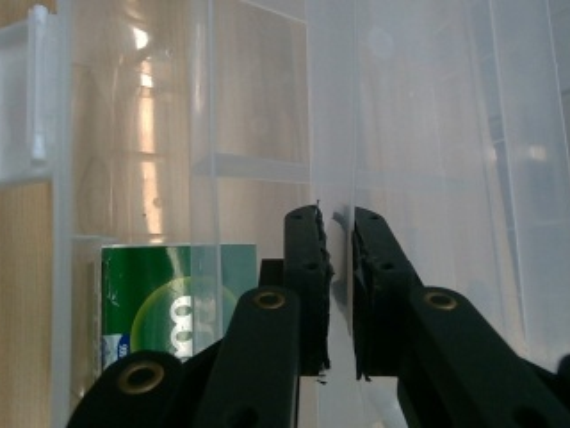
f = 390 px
Is the spot at pixel (164, 41) more distant from the camera than 57 centimetres? (Y/N) -> N
What's the distance from my viewpoint to the spot at pixel (358, 343) in centimetres? -> approximately 8.1 centimetres
Which one is deeper in the image, the spot at pixel (371, 239) or the spot at pixel (241, 318)? -> the spot at pixel (371, 239)
how far is it the spot at pixel (114, 31) to the spot at pixel (241, 318)
Use centimetres. -> approximately 26.5 centimetres
Farther one, the spot at pixel (114, 31) or the spot at pixel (98, 312)? -> the spot at pixel (114, 31)
Compute the depth of the spot at pixel (310, 289) in camera coordinates. Use centimetres. -> approximately 7.8 centimetres
Any idea how far the spot at pixel (98, 312) is from the spot at pixel (358, 343) in centimetres? -> approximately 12.8 centimetres
